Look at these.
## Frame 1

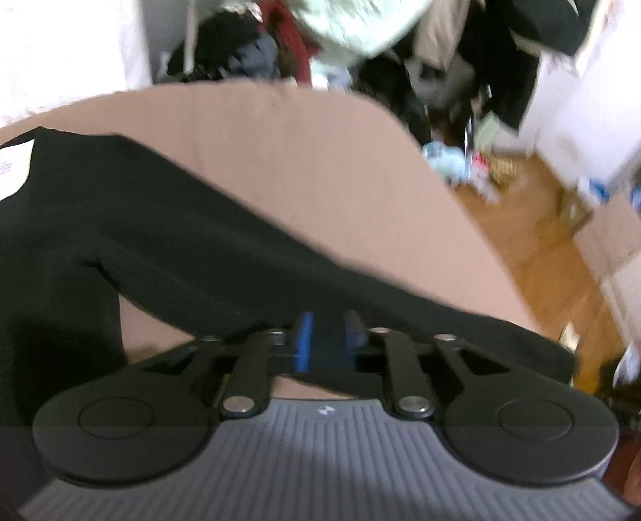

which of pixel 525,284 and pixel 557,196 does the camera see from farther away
Pixel 557,196.
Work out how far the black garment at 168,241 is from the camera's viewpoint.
20.6 cm.
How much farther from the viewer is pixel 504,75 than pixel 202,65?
21.3 cm.
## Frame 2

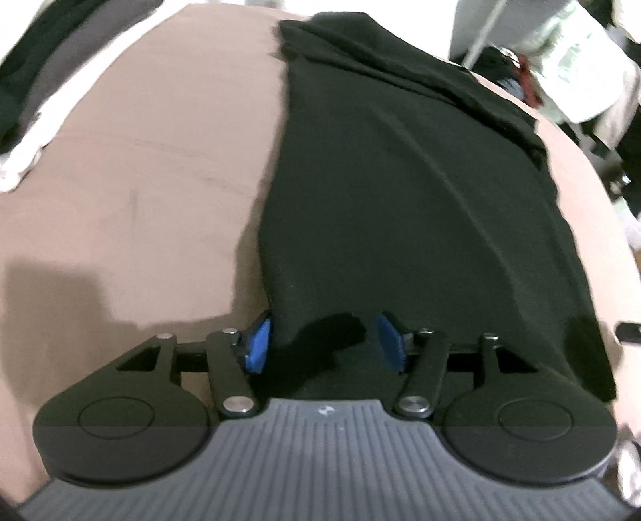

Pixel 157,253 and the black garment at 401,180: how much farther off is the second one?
5.8 cm.
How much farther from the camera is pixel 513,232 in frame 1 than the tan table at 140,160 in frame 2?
133.5 cm.
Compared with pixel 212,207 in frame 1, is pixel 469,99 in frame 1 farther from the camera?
Yes.
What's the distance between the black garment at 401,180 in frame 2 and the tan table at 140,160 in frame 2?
22.6 cm.
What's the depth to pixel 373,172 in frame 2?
24.0 cm.
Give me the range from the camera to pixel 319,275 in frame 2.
17.9 cm.
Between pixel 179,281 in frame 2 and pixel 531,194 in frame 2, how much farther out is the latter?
12.4 cm.
